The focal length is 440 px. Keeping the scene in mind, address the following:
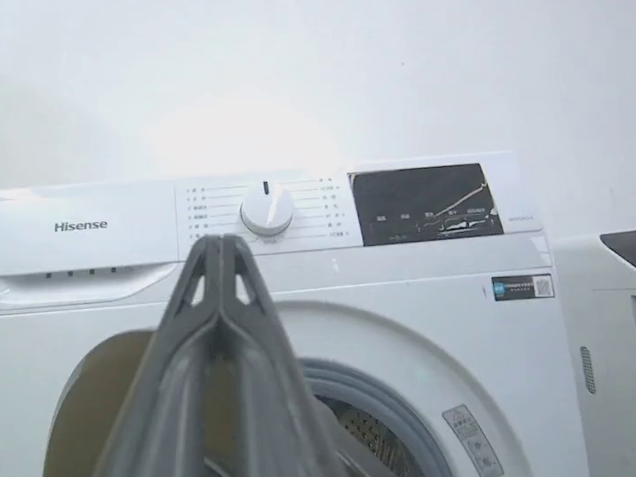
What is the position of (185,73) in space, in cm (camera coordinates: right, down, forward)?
(-28.4, -35.7, 88.3)

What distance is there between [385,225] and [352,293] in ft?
0.273

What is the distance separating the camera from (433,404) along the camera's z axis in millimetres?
492

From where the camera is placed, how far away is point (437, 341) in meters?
0.482

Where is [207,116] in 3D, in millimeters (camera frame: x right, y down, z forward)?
(-234, -259, 885)

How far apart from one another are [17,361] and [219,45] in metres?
0.756

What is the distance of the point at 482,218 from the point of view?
0.510 metres

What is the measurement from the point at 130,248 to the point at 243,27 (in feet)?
2.233

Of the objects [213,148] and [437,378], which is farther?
[213,148]

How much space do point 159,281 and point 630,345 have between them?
731 millimetres

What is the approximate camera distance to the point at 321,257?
463 mm

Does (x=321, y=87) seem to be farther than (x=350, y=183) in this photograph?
Yes

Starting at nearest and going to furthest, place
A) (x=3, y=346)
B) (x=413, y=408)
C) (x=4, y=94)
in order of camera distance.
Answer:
1. (x=3, y=346)
2. (x=413, y=408)
3. (x=4, y=94)

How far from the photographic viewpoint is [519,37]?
101.3 centimetres

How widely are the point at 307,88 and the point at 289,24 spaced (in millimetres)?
151

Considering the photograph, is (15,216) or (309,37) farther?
(309,37)

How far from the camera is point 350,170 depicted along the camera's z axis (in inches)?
19.56

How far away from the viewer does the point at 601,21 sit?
1044mm

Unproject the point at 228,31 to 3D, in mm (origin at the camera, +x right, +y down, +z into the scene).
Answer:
(-192, -452, 905)

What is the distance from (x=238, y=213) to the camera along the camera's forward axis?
45.1cm

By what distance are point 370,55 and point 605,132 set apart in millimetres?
522

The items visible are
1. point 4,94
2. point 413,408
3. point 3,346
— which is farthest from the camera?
point 4,94

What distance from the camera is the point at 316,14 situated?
3.088 feet
